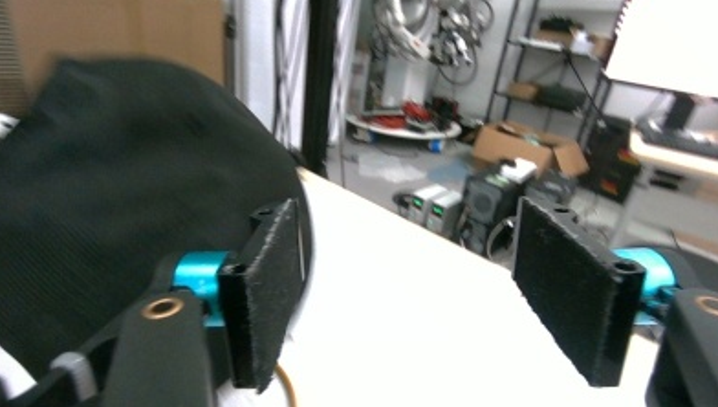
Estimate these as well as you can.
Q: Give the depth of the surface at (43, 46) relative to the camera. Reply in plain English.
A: Close to 4.8 feet.
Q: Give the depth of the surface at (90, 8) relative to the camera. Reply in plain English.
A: Close to 4.8 feet.
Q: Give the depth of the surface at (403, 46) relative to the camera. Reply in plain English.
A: Close to 9.3 feet.
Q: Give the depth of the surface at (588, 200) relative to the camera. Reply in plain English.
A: Close to 8.0 feet.
